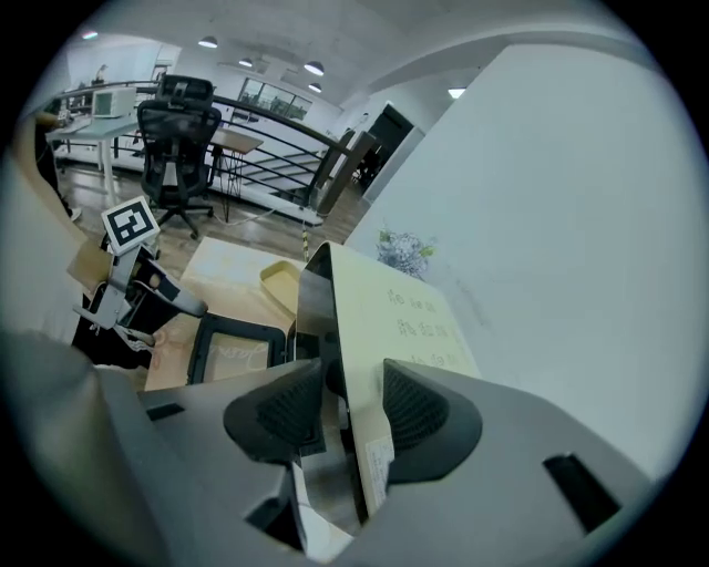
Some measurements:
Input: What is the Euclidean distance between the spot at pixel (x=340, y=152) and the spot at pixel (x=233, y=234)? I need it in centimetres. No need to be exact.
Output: 134cm.
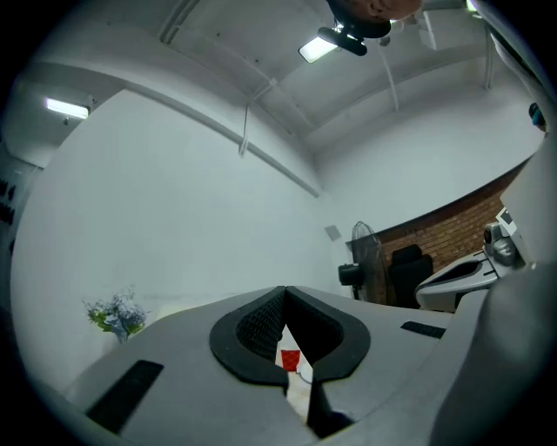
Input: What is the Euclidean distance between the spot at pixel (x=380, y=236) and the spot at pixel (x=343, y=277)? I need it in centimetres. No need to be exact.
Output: 91cm.
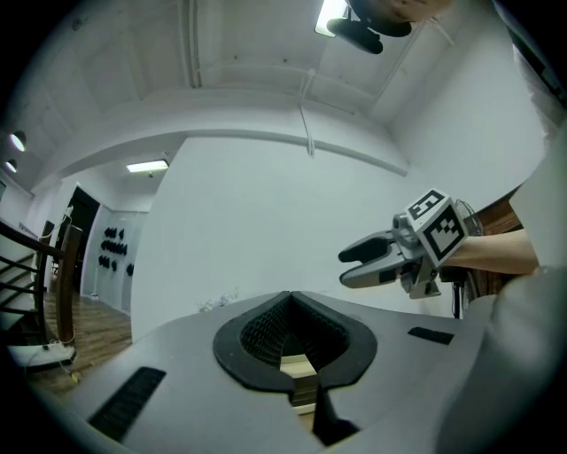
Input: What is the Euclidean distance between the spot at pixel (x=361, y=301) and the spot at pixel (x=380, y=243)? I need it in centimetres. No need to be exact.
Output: 63cm.
